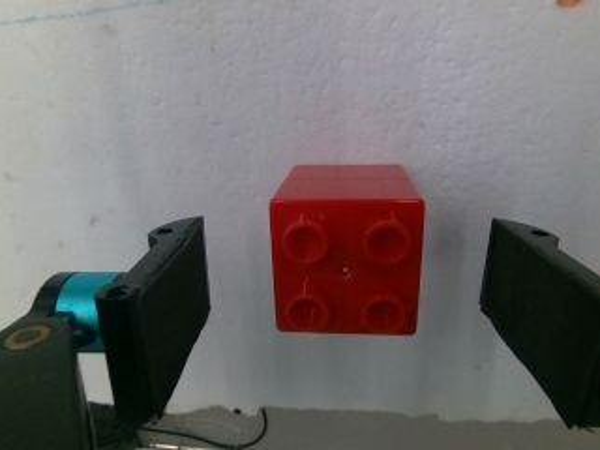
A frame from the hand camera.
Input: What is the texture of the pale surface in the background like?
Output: Slightly bumpy, with small dents
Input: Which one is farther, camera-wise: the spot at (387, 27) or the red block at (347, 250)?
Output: the spot at (387, 27)
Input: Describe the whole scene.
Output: A red toy brick sits between the two black jaws of a gripper, in front of a white, slightly bumpy surface. A shiny teal part is visible by the left jaw, and a thin dark cable curls along a grey area at the bottom.
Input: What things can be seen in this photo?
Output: A red toy brick, two black gripper jaws, a teal cylindrical part, a thin dark cable and a white surface are in view.
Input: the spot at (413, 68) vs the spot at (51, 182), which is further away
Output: the spot at (51, 182)
